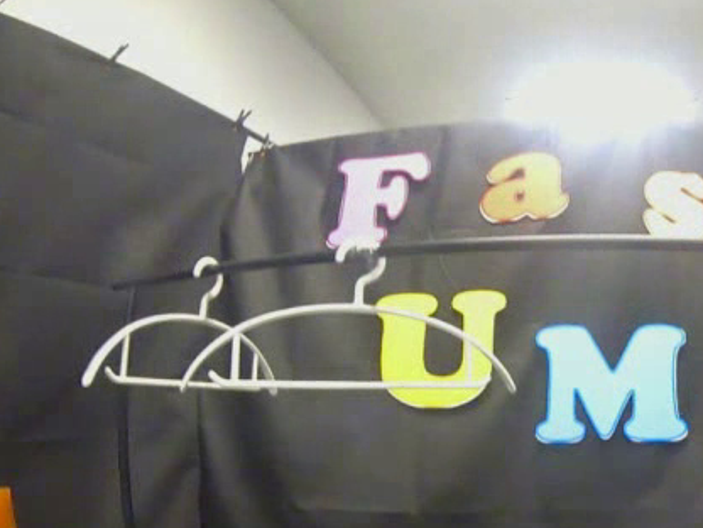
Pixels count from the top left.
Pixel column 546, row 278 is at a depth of 1.2 meters.
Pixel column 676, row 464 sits 0.9 meters from the camera.
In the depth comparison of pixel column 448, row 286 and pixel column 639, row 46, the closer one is pixel column 448, row 286.
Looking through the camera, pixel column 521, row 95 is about 2.9 meters away.
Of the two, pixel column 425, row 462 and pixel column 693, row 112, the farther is pixel column 693, row 112.
